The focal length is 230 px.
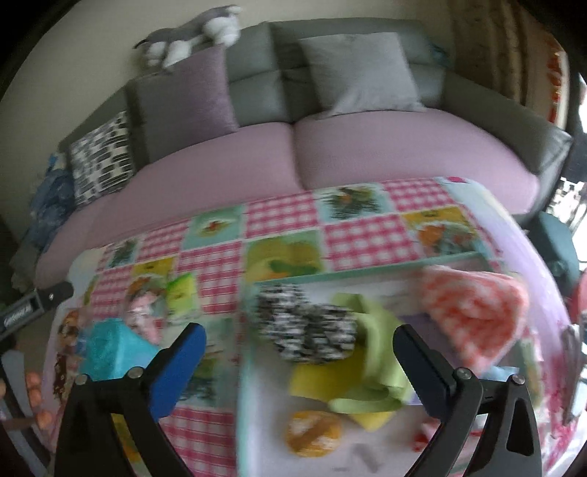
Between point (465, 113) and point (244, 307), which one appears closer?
point (244, 307)

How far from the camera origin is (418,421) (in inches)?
5.88

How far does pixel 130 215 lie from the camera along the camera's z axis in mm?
512

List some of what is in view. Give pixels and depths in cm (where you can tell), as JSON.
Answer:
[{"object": "leopard-print scrunchie", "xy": [304, 330], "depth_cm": 18.7}, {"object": "plush toy", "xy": [191, 33]}, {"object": "grey sofa", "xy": [296, 49]}, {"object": "white tray", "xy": [253, 421], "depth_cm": 18.0}]

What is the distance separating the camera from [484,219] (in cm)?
27.4

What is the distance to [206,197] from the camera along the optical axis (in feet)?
1.522

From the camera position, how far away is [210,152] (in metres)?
0.622

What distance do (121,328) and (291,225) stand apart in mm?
275

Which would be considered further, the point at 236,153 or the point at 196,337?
the point at 236,153

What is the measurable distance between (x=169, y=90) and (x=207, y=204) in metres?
0.571

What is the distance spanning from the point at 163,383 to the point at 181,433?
20.9 cm

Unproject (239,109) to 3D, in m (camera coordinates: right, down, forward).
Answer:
(-0.232, -0.592, 0.732)

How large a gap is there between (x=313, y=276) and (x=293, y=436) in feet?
0.548

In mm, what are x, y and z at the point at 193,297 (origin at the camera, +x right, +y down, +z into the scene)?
(-135, 50, 269)

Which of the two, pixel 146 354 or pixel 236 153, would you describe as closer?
pixel 146 354

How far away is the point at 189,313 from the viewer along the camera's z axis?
260mm

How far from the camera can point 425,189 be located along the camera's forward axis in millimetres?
345

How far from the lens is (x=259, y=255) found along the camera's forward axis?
0.320 metres
